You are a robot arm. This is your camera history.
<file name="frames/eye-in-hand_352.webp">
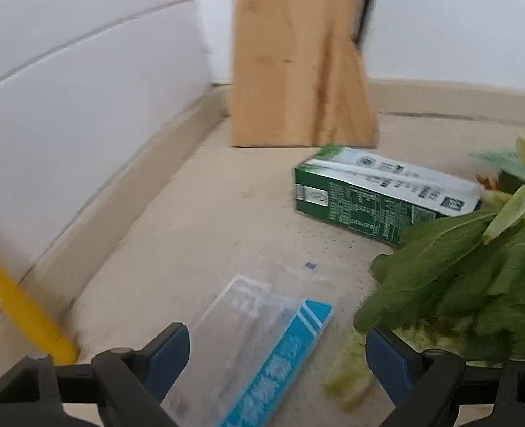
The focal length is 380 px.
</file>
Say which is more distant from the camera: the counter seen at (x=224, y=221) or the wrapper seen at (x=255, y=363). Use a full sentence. In terms of distance to the camera, between the counter seen at (x=224, y=221) and the wrapper seen at (x=255, y=363) the larger belongs to the counter.
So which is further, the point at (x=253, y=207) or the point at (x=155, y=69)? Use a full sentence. When the point at (x=253, y=207) and the point at (x=155, y=69) are compared by camera distance, the farther is the point at (x=155, y=69).
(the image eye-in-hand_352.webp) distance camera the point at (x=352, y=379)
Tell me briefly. The depth of the point at (x=352, y=379) is 0.177m.
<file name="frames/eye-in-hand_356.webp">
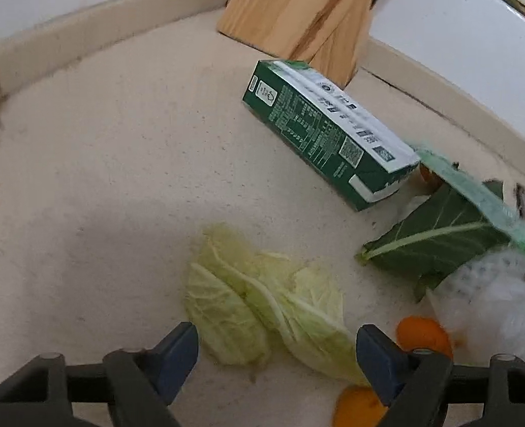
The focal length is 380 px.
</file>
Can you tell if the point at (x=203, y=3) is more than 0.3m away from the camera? yes
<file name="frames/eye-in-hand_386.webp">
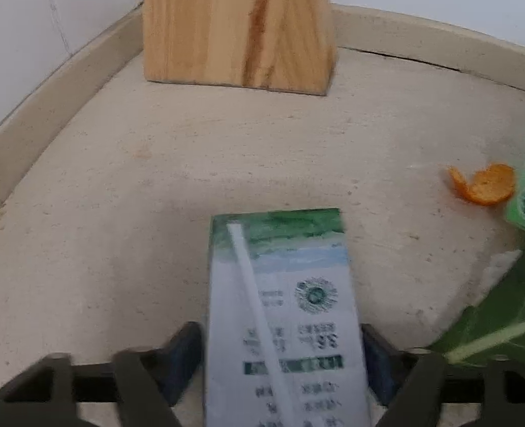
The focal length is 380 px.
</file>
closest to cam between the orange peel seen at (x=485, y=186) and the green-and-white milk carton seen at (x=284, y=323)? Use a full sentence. When the orange peel seen at (x=485, y=186) and the green-and-white milk carton seen at (x=284, y=323) are compared by distance to the camera, the closer is the green-and-white milk carton.
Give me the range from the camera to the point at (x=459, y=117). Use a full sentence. As far as I can tell, the point at (x=459, y=117) is 0.259m from the camera.
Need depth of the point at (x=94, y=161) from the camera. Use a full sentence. The camera sees the point at (x=94, y=161) at a depth of 0.250m.
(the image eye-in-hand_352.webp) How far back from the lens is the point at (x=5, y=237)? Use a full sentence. The distance from the camera to the point at (x=5, y=237) is 0.222m.
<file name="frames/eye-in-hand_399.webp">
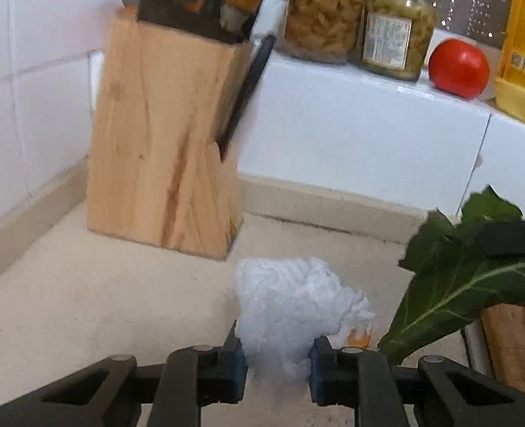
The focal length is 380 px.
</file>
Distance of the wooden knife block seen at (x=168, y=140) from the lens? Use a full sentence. The wooden knife block seen at (x=168, y=140) is at a depth of 0.302m.
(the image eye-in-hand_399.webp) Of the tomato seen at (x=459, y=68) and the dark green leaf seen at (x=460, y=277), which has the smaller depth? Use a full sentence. Looking at the tomato seen at (x=459, y=68) and the dark green leaf seen at (x=460, y=277), what sits nearer the lens is the dark green leaf.
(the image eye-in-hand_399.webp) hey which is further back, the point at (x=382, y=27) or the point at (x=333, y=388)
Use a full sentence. For the point at (x=382, y=27) versus the point at (x=333, y=388), the deeper object is the point at (x=382, y=27).
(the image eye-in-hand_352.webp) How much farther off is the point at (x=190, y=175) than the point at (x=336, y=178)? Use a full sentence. Measured from the camera, the point at (x=190, y=175) sits behind the point at (x=336, y=178) by 0.128m.
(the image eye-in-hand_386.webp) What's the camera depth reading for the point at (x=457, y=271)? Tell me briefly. The point at (x=457, y=271) is at a depth of 0.177m.
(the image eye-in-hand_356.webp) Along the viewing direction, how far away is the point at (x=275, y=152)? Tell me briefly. The camera is separated from the point at (x=275, y=152) by 0.268m.
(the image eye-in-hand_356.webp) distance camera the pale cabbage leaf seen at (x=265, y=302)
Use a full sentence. The camera is separated from the pale cabbage leaf seen at (x=265, y=302) by 0.168m.
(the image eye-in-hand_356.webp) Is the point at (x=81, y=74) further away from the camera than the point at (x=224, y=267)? yes
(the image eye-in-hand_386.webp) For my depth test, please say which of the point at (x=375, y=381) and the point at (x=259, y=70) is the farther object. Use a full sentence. When the point at (x=375, y=381) and the point at (x=259, y=70) are compared by camera distance, the farther is the point at (x=259, y=70).
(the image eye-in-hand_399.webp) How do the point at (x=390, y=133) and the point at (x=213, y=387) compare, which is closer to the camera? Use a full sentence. The point at (x=390, y=133) and the point at (x=213, y=387) differ in depth, and the closer of them is the point at (x=213, y=387).
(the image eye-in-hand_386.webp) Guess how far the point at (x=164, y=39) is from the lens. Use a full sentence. The camera's distance to the point at (x=164, y=39) comes out to 0.269m.
